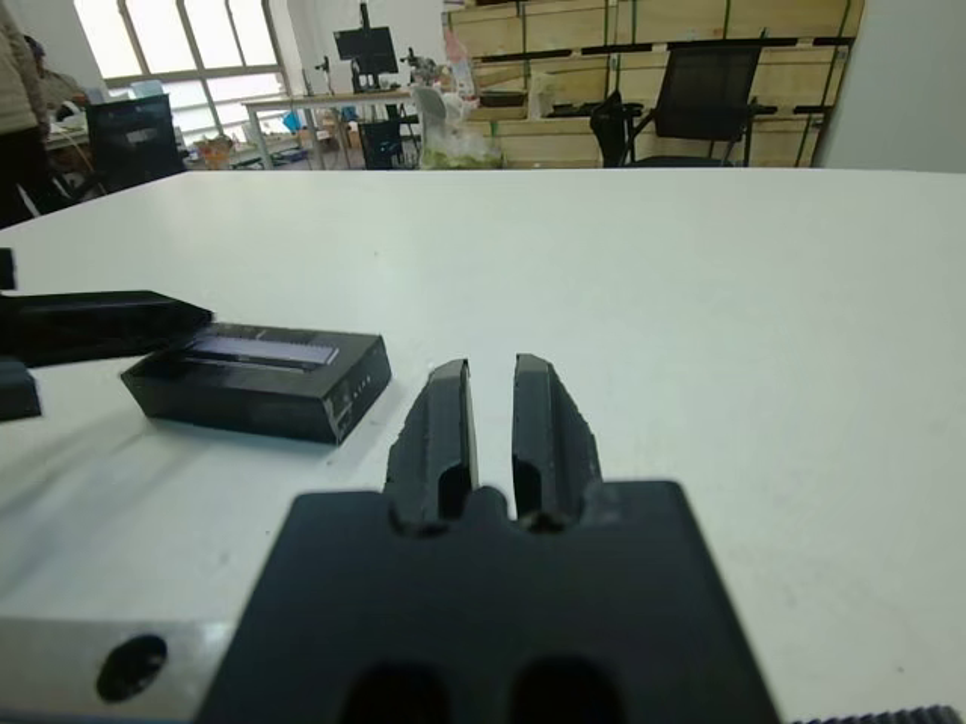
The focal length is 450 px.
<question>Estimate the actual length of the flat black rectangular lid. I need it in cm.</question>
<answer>12.0</answer>
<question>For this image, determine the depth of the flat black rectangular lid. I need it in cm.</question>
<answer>19.9</answer>
